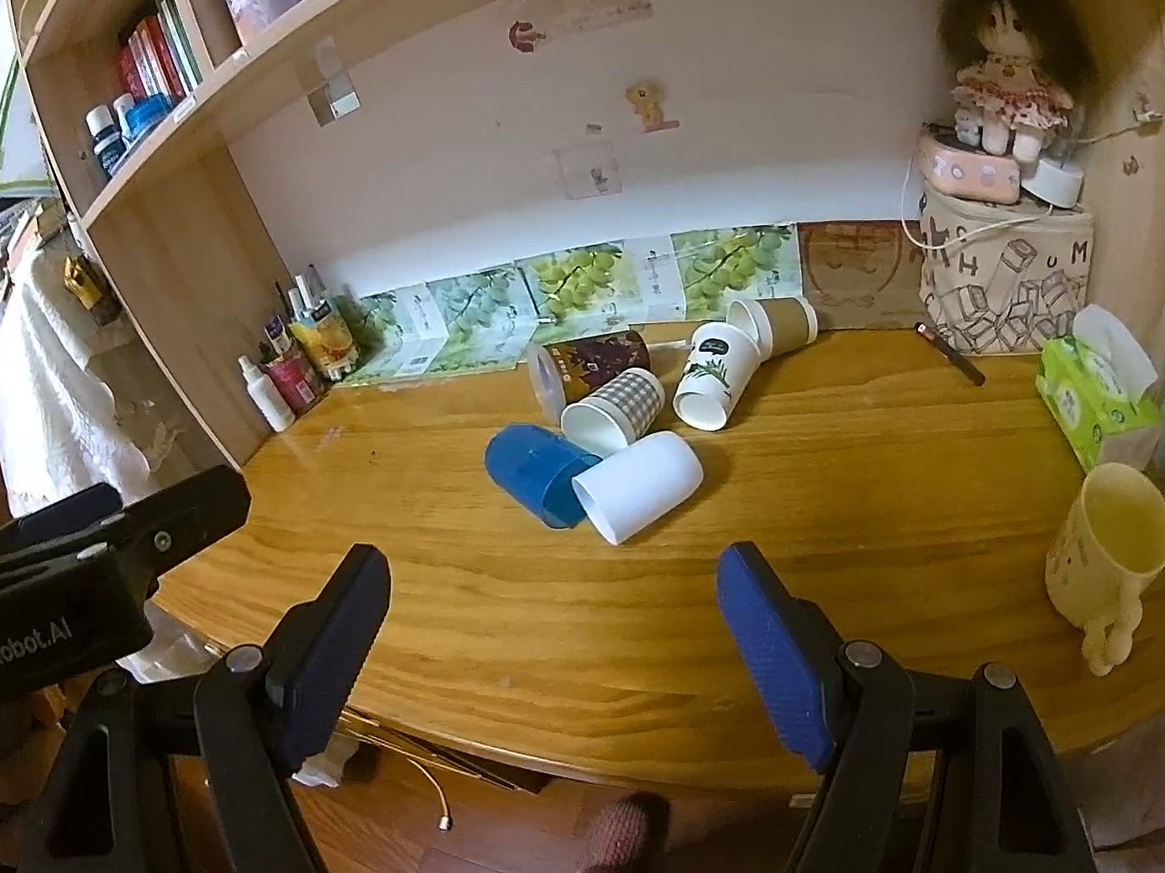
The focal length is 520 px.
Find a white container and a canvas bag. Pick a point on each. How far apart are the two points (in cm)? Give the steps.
White container: pixel (653, 476), depth: about 38.8 cm
Canvas bag: pixel (983, 286), depth: about 37.2 cm
Difference across the image: about 39.1 cm
Depth difference = 38.8 - 37.2 = 1.6 cm
Straight-line distance = sqrt(difference across the image^2 + depth difference^2) = sqrt(39.1^2 + 1.6^2) = 39.1 cm
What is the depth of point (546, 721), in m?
0.30
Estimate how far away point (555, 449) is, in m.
0.43
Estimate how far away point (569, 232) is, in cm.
63.4
